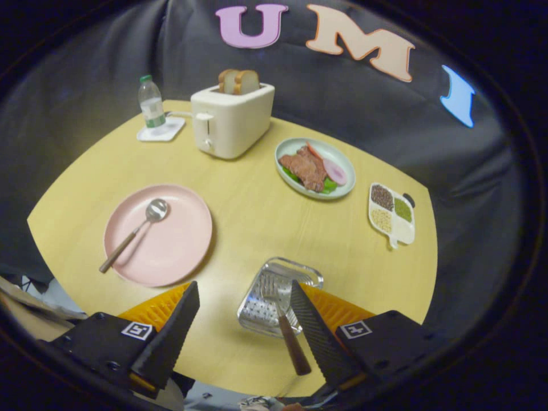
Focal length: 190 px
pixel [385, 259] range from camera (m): 0.34
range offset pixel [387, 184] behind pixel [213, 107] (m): 0.19
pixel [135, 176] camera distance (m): 0.36
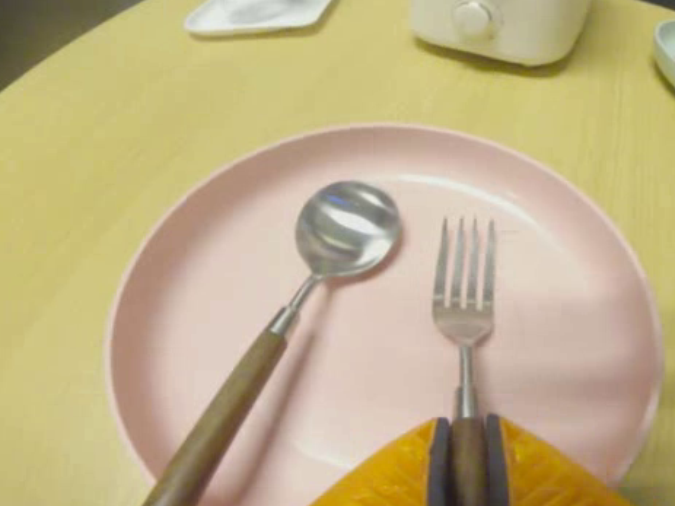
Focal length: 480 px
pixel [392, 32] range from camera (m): 0.38
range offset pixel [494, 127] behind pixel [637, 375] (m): 0.13
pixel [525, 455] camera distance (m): 0.11
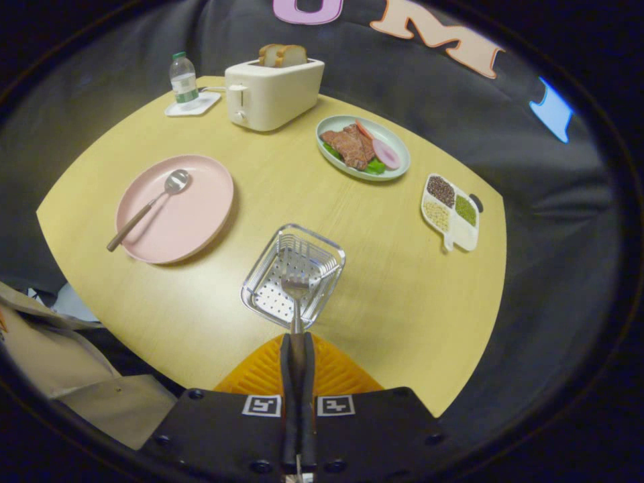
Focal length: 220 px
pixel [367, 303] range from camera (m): 0.32
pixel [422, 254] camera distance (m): 0.36
